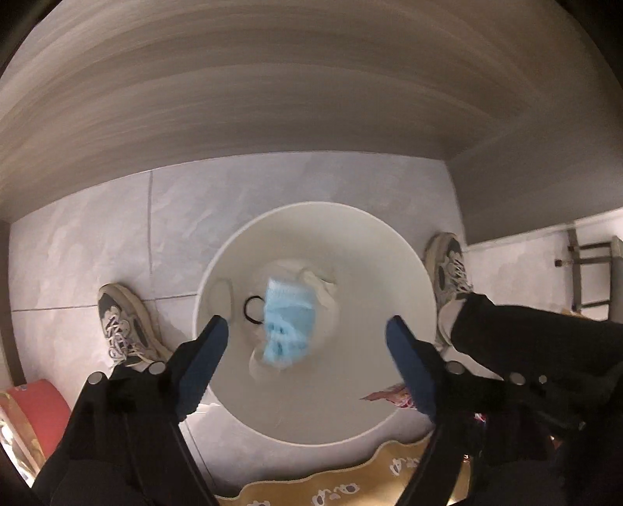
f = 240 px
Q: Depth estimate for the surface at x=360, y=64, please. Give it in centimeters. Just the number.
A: 24.8
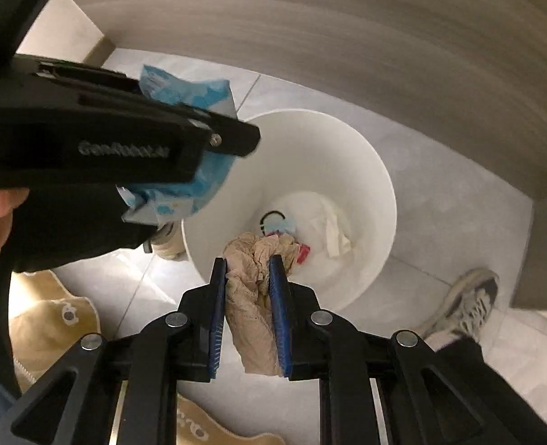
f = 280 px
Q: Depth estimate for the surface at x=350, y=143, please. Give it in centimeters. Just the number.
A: 31.7
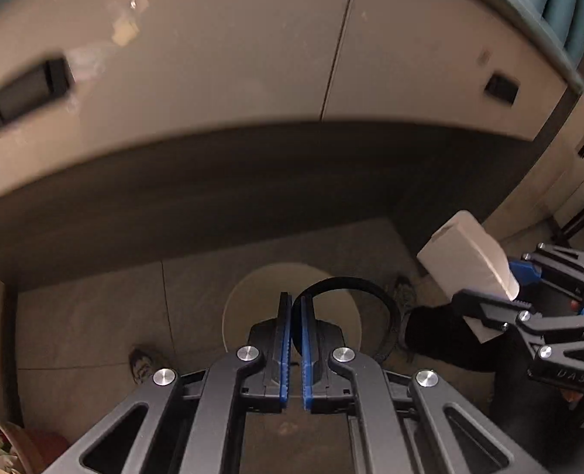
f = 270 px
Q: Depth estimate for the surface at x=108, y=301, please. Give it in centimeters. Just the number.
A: 63.9
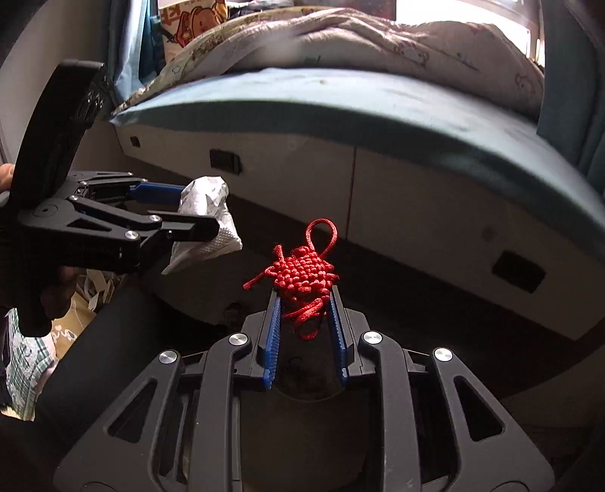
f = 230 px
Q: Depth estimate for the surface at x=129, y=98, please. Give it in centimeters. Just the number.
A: 46.3
